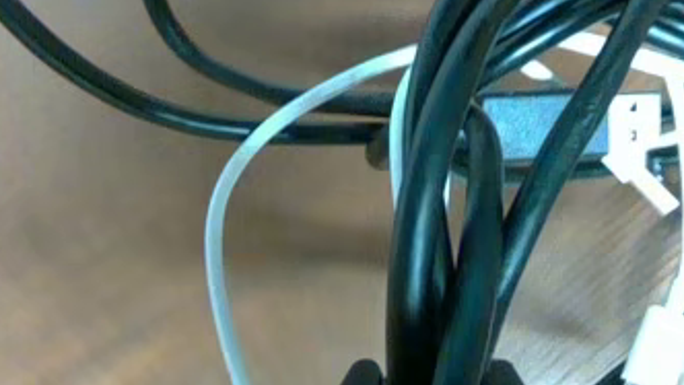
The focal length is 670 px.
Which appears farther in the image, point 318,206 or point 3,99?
point 3,99

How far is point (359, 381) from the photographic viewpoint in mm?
87

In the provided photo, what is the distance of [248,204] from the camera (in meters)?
0.251

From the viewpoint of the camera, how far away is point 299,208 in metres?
0.248

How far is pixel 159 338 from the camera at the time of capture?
9.80 inches

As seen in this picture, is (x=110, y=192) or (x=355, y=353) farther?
(x=110, y=192)

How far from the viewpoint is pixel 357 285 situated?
9.44 inches

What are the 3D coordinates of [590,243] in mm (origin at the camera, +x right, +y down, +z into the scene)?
(88, 18, 227)

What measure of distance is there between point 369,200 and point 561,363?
88 mm

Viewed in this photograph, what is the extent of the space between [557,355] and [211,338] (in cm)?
12.1

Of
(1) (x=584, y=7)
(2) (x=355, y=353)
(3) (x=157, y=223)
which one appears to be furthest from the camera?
(3) (x=157, y=223)

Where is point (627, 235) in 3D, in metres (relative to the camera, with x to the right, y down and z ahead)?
(0.101, 0.015, 0.225)

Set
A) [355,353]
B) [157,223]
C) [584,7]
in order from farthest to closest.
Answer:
[157,223] > [355,353] > [584,7]

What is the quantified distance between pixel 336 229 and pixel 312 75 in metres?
0.060

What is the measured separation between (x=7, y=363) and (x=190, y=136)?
102 millimetres

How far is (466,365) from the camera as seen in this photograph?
0.080 metres

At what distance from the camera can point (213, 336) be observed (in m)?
0.245

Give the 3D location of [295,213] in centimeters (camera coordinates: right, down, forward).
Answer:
(-1.6, 0.7, 24.8)

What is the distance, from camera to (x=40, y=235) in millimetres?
263

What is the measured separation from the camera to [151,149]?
0.262 metres

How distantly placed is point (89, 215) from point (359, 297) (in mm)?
105

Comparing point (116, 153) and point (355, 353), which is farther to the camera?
point (116, 153)

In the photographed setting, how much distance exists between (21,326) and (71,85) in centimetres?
9.1
